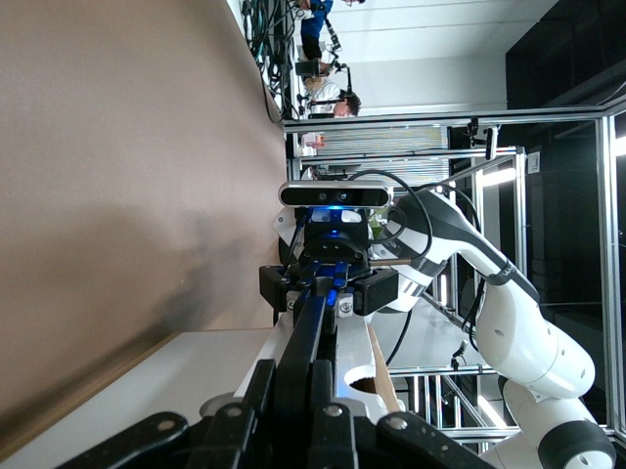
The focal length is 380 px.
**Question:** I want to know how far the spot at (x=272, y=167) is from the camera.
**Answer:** That's 44.5in.

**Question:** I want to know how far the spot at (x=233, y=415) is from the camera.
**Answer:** That's 4.5in.

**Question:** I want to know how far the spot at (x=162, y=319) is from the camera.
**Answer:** That's 15.5in.

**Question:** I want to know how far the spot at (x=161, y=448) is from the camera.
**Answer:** That's 4.0in.

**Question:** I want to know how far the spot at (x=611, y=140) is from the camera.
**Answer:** That's 54.6in.

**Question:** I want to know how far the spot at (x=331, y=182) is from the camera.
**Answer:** That's 13.9in.

